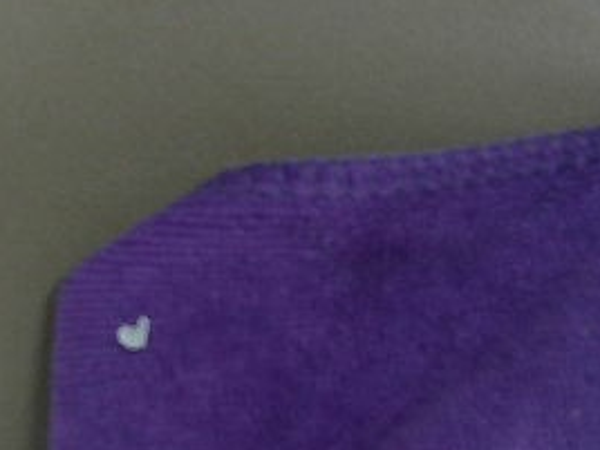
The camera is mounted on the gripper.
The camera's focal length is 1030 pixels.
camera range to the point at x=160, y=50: 14.2 cm
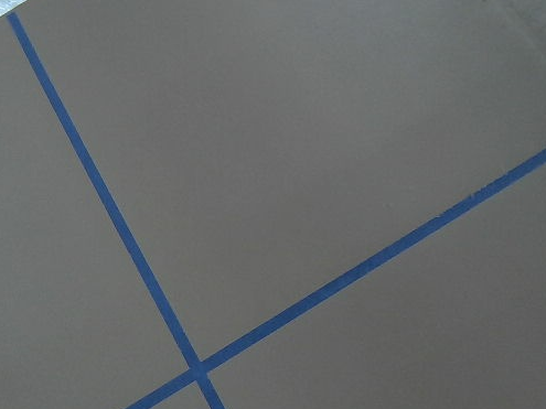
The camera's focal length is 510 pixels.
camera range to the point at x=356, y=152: 45.3 cm
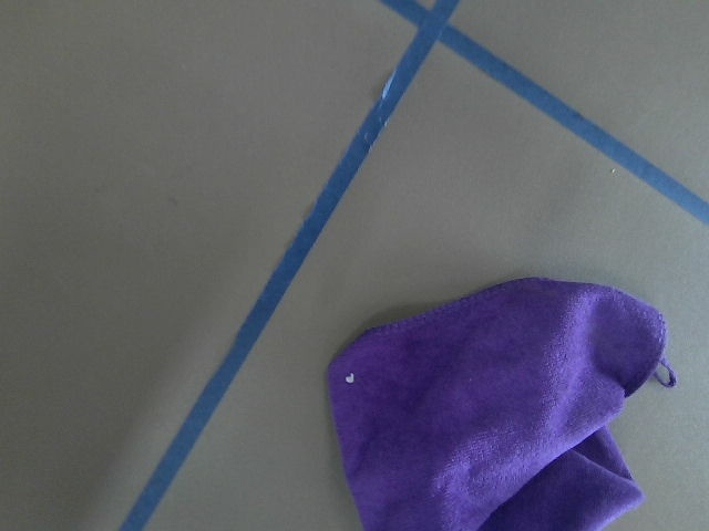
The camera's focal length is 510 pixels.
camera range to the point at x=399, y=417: 24.6 cm
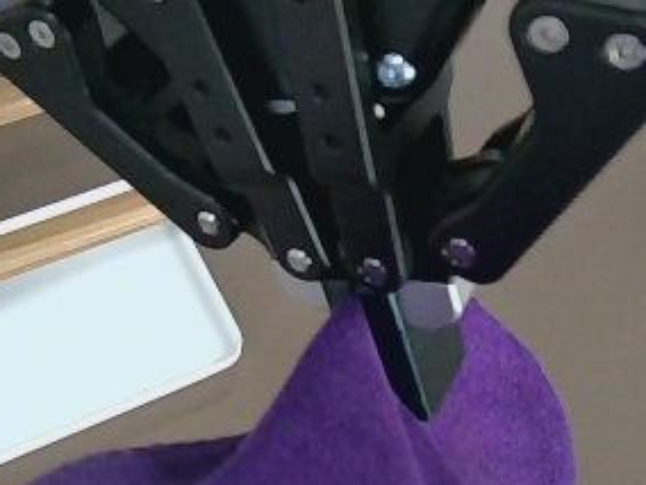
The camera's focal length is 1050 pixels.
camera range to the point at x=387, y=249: 17.1 cm
